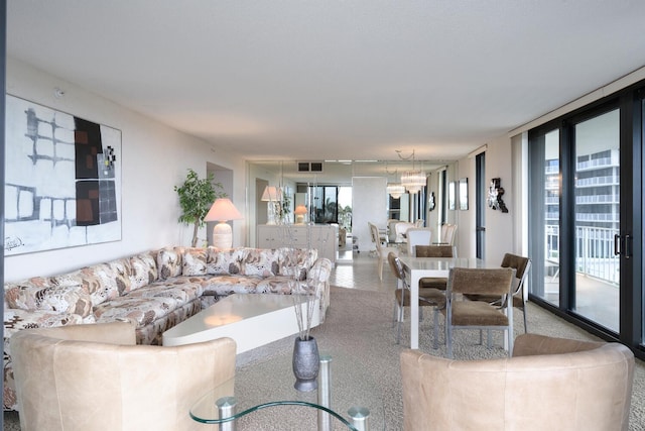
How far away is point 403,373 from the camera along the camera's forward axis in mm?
1513

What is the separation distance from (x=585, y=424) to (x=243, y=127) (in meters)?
5.25

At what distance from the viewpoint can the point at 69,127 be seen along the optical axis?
3.79 m

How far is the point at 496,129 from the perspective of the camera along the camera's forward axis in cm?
598

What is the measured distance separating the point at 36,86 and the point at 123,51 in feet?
3.35

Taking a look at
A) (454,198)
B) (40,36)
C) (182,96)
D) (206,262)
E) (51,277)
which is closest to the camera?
(40,36)

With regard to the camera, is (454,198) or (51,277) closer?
(51,277)

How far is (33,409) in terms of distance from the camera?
5.00 feet

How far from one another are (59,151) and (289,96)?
217 cm

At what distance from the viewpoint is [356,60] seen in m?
3.15

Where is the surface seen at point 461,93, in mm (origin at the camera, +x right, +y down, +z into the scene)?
(1372, -1207, 4086)

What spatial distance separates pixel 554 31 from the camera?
105 inches

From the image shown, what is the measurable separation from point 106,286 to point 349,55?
2919 mm

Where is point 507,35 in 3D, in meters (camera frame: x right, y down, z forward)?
(1.21, -1.18, 2.71)

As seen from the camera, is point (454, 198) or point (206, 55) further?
point (454, 198)

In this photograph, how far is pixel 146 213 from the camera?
5.18m

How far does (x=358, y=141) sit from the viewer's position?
702 cm

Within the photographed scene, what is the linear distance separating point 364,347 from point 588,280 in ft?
8.64

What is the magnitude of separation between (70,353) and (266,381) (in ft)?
2.76

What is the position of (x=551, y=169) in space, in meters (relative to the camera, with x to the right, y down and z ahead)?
(2.87, -0.58, 5.17)

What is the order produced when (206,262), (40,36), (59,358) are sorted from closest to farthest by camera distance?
(59,358) → (40,36) → (206,262)

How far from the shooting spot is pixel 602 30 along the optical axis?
267cm

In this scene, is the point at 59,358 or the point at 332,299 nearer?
the point at 59,358
